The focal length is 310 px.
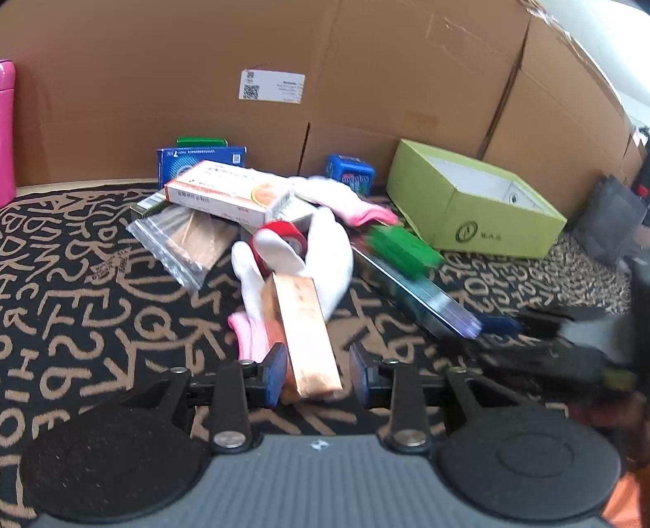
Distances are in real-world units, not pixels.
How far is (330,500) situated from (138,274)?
23.7 cm

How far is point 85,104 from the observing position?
0.254 meters

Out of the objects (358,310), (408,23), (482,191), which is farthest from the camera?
(482,191)

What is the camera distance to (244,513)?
37 millimetres

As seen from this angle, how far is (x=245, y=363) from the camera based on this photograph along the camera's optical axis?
102 millimetres

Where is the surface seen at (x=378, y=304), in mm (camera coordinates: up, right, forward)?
(-35, 47, 264)

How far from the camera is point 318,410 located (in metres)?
0.171

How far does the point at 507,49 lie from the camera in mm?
355

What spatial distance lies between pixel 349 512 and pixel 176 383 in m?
0.067

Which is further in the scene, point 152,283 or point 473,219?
point 473,219

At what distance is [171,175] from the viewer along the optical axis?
300 mm

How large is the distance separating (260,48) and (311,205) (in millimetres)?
210

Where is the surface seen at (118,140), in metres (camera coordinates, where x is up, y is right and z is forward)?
(0.162, -0.264, 0.303)

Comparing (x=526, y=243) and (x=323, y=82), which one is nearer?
(x=323, y=82)

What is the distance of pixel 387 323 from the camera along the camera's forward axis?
0.811 ft

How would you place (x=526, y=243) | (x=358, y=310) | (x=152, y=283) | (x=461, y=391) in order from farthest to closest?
(x=526, y=243), (x=358, y=310), (x=152, y=283), (x=461, y=391)

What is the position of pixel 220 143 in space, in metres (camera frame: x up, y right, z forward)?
(0.150, -0.128, 0.344)

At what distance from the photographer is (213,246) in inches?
10.03

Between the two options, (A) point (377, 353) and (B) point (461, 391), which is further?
(A) point (377, 353)

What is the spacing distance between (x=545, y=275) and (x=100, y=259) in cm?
59.3

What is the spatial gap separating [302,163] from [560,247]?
605 millimetres

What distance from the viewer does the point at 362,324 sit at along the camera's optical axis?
0.240m

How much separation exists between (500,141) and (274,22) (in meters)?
0.446
